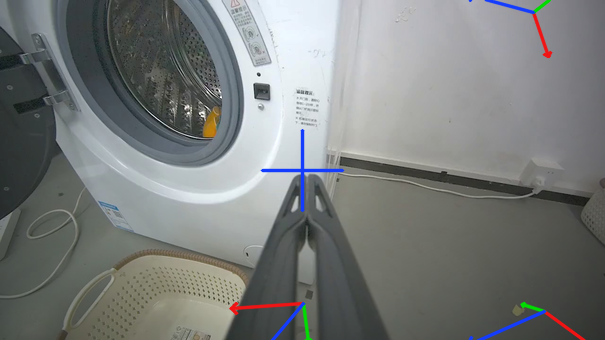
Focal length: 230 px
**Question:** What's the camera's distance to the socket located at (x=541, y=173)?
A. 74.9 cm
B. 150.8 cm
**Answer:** A.

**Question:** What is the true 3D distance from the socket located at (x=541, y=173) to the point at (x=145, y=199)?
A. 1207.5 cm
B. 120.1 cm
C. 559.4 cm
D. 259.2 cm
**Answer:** B.

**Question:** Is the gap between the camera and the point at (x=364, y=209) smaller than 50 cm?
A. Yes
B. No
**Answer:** B.

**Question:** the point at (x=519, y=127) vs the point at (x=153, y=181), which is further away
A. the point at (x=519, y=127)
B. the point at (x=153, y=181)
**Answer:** A.

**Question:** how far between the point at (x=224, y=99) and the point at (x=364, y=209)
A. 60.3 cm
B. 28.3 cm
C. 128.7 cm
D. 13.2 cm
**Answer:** A.

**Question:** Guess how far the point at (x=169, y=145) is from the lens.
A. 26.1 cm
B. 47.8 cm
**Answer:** B.

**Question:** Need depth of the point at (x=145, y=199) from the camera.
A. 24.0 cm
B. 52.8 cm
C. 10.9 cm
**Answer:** B.

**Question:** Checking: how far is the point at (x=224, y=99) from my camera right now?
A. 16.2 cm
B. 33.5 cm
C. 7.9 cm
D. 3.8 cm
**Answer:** B.

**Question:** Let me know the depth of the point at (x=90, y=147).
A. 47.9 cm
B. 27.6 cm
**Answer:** A.

